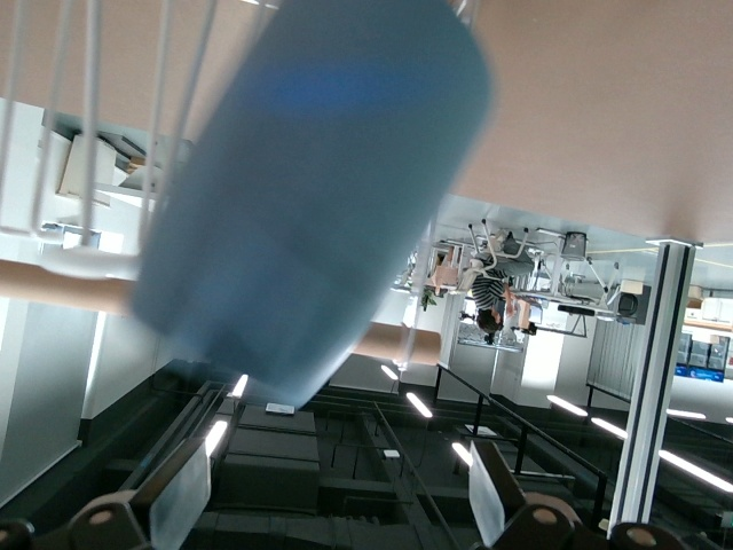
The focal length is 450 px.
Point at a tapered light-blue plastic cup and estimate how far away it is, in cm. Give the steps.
Location: (315, 189)
Endpoints: (213, 115), (419, 234)
Span in pixels = √((419 − 213)² + (234 − 115)²) = 238 px
Real span ≈ 5.7 cm
Distance = focal length × real span ÷ span in pixels = 450 × 5.7 ÷ 238 = 10.8 cm
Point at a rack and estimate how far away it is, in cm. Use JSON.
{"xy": [92, 128], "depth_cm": 36.2}
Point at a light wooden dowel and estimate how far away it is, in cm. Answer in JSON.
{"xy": [58, 284], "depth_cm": 16.0}
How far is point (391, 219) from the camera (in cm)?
10.7
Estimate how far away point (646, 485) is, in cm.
66.7
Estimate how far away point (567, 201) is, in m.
0.585
